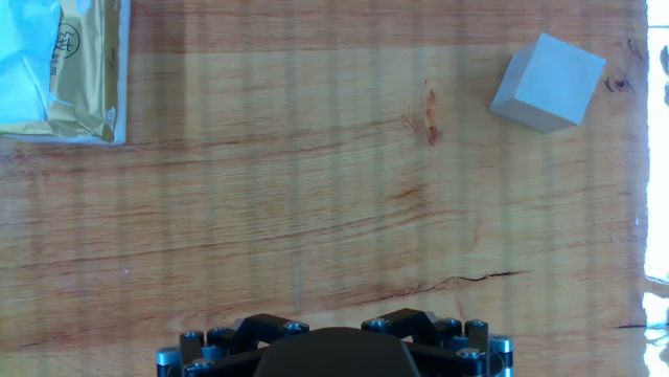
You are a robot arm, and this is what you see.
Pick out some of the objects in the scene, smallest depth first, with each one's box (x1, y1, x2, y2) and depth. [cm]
1. gold foil packet: [0, 0, 131, 145]; 38.0 cm
2. white cube: [491, 34, 605, 132]; 38.1 cm

